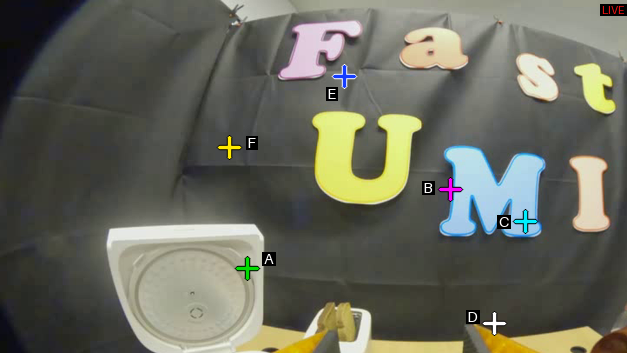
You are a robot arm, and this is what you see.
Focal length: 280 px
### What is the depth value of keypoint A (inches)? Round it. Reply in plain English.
Keypoint A sits 17 inches from the camera.

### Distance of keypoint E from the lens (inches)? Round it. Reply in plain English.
The z-distance from the camera to keypoint E is 37 inches.

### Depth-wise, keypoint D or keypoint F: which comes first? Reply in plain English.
Between keypoint D and keypoint F, the one more in the foreground is keypoint D.

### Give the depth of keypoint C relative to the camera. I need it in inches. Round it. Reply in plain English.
The z-distance from the camera to keypoint C is 27 inches.

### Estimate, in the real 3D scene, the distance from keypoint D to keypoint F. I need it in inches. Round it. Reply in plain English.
Keypoint F lies at a distance from keypoint D of about 47 inches.

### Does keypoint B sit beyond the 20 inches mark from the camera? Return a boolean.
true

